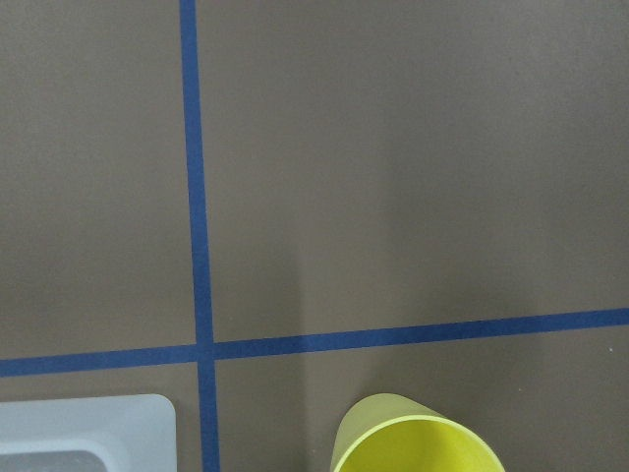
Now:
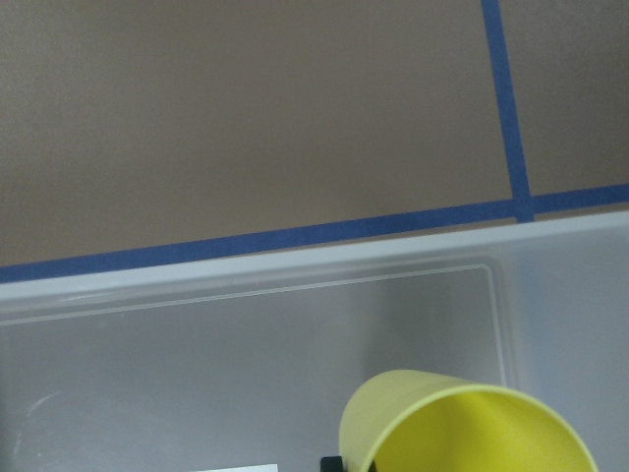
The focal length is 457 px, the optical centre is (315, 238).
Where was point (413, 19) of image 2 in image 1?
[118, 174]
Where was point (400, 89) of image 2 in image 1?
[98, 239]
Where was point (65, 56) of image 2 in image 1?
out of view
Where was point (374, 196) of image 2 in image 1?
[64, 335]
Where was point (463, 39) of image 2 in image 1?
[162, 194]
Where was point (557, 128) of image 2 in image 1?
[244, 280]
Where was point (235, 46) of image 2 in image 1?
out of view
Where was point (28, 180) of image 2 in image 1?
out of view
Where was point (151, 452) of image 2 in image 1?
out of view
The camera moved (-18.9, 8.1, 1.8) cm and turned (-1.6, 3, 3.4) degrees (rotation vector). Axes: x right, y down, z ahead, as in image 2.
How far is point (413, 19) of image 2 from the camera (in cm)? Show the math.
In image 1: (118, 174)
Lens distortion: small
Corrected for the turn = (118, 174) rotated by (1.6, -3, -3.4) degrees = (84, 172)
Disparity in x = 84 − 413 = -329 px
Pixels from centre = 84 − 315 = -231 px
Depth = (focal length × move right − pixels from centre × move ahead) / disparity = (457 × (-18.9) − (-231) × 1.8) / (-329) = (-8637.3 − (-415.8)) / (-329) = -8221.5 / (-329) = 25.0 cm
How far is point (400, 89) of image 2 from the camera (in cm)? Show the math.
In image 1: (98, 239)
Lens distortion: small
Corrected for the turn = (98, 239) rotated by (1.6, -3, -3.4) degrees = (68, 240)
Disparity in x = 68 − 400 = -332 px
Pixels from centre = 68 − 315 = -247 px
Depth = (focal length × move right − pixels from centre × move ahead) / disparity = (457 × (-18.9) − (-247) × 1.8) / (-332) = (-8637.3 − (-444.6)) / (-332) = -8192.7 / (-332) = 24.7 cm
